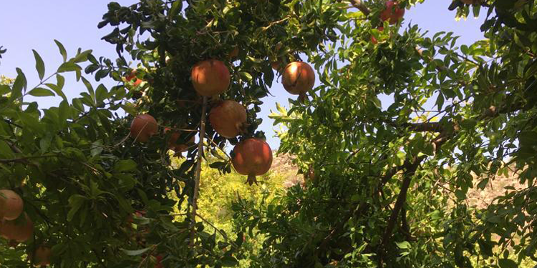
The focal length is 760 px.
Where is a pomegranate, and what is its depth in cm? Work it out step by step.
Pixel: (252, 158)
Endpoints: (249, 184), (254, 138)
Span in the image = √((254 - 249)² + (184 - 138)²) = 46 px
True span ≈ 10.2 cm
Distance from the camera = focal length · true span / span in the image = 760 · 10.2 / 46 = 168.5 cm
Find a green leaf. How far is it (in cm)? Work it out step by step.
Pixel: (18, 86)
Endpoints: (13, 100), (21, 72)
Span in the image = √((21 - 13)² + (100 - 72)²) = 29 px
True span ≈ 5.8 cm
Distance from the camera = focal length · true span / span in the image = 760 · 5.8 / 29 = 152.0 cm
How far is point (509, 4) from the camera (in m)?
1.29
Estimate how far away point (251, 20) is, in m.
1.73
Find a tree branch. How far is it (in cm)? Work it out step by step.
Pixel: (197, 171)
Endpoints: (190, 245), (205, 96)
Span in the image = √((205 - 190)² + (245 - 96)²) = 150 px
True span ≈ 31.2 cm
Distance from the camera = focal length · true span / span in the image = 760 · 31.2 / 150 = 158.1 cm
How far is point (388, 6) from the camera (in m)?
2.39
